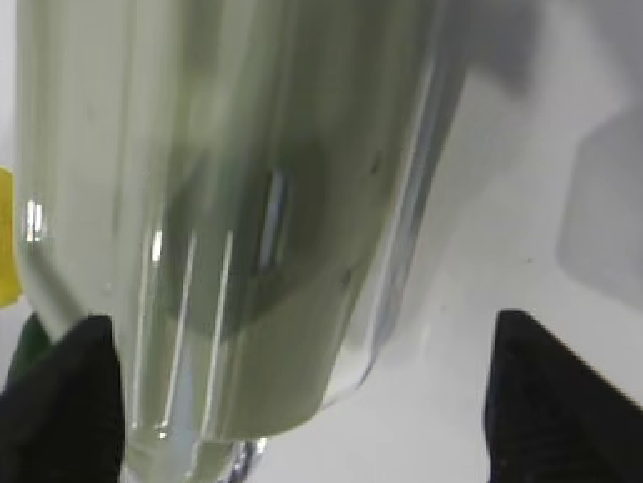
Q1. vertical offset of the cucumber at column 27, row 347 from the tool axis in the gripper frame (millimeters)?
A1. 112 down

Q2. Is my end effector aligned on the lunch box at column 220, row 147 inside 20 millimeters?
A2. no

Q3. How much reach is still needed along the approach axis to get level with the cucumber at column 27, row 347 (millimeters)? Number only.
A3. 171

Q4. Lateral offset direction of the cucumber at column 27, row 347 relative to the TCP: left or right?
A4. left

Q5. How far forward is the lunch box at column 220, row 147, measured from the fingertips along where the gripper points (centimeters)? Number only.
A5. 1.5

